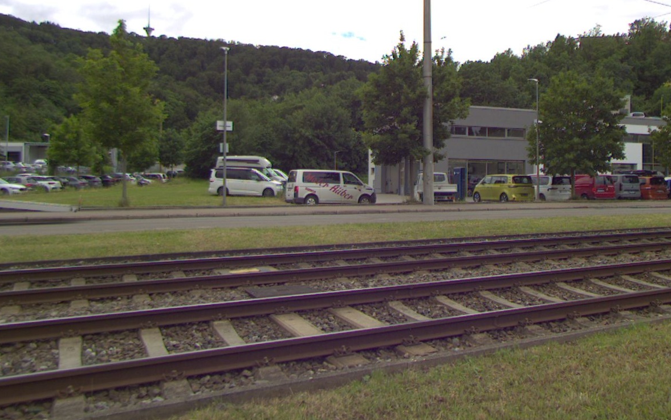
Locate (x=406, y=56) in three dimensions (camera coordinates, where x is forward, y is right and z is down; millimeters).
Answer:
(26428, 3439, -7098)

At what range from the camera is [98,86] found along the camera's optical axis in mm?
24003

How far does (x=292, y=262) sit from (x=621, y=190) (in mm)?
34005

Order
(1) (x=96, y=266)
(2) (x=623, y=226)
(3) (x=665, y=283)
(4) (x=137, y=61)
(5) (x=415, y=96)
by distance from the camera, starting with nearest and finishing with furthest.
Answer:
(3) (x=665, y=283) < (1) (x=96, y=266) < (2) (x=623, y=226) < (4) (x=137, y=61) < (5) (x=415, y=96)

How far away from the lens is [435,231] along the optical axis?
467 inches

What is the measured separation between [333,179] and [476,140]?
65.8 feet

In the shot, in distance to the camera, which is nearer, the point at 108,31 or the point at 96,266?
the point at 96,266

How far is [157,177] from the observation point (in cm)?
6874

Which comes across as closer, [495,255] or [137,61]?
[495,255]

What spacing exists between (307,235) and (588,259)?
5089mm

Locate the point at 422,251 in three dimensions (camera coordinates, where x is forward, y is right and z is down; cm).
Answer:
(1041, 162, 74)

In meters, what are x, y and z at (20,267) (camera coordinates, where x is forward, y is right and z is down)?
(7.85, -4.18, 0.72)

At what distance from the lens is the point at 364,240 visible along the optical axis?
35.4 feet

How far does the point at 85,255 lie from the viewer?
28.9ft

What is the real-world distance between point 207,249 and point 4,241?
10.9 feet

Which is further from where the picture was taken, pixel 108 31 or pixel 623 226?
pixel 108 31

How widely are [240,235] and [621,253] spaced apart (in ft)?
22.8

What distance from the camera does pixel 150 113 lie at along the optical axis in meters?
23.5

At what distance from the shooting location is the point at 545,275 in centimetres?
759

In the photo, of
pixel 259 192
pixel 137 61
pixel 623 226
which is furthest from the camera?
pixel 259 192

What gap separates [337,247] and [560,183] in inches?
1146

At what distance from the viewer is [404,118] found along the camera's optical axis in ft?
92.5

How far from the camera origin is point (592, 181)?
116ft
